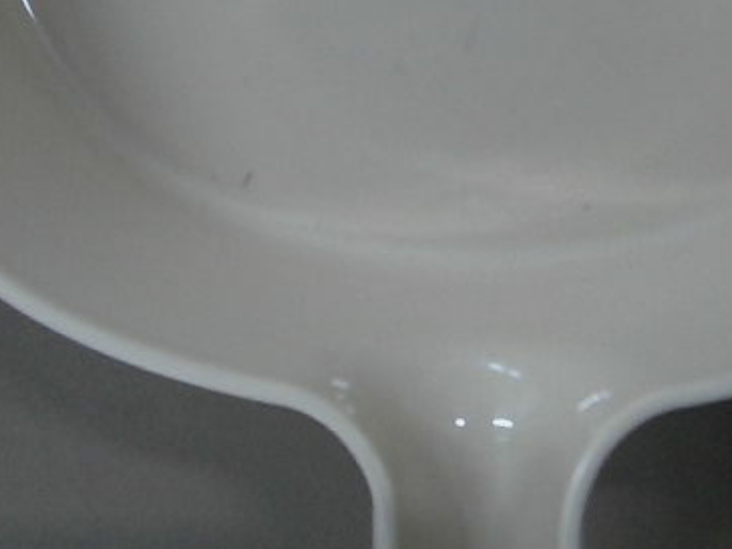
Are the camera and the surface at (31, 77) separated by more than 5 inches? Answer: Yes.
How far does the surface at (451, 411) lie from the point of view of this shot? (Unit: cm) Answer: 16.3 centimetres.
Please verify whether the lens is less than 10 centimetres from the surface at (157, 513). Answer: No.
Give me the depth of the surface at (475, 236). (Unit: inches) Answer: 7.5 inches.
